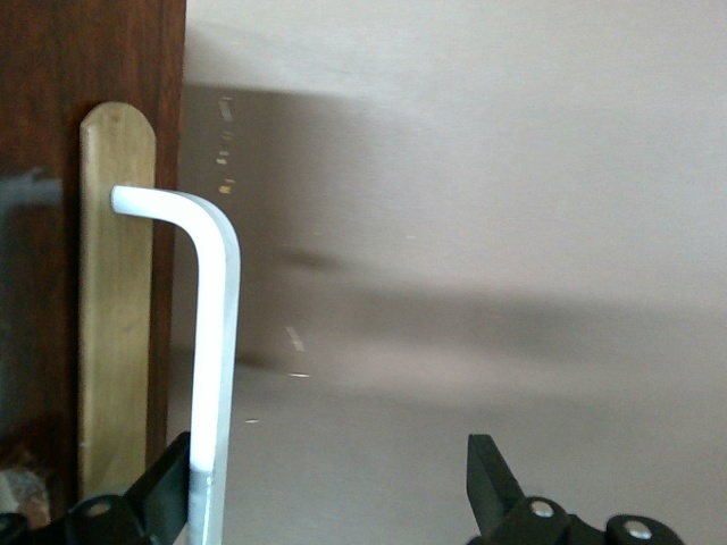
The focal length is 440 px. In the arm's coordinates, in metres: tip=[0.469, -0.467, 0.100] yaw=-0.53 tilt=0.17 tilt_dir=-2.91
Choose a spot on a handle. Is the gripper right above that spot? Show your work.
Handle: at (215, 341)
Going straight down, the gripper lands at: (372, 343)
Offset right in the picture ≈ -0.026 m
Offset up in the picture ≈ 0.053 m
Picture right, in the arm's axes = (cos(yaw), sin(yaw)) = (cos(-0.53), sin(-0.53)) = (0.863, -0.506)
Picture up, in the arm's axes = (-sin(yaw), cos(yaw)) = (0.506, 0.863)
Move = offset right · picture right + offset up · picture up = -0.026 · (0.863, -0.506) + 0.053 · (0.506, 0.863) = (0.004, 0.059) m
Goal = tip + move = (0.469, -0.467) + (0.004, 0.059) = (0.473, -0.408) m
Distance to move = √(0.004² + 0.059²) = 0.059 m
Lined up (within 0.02 m)? 0.059 ≥ 0.02, so no
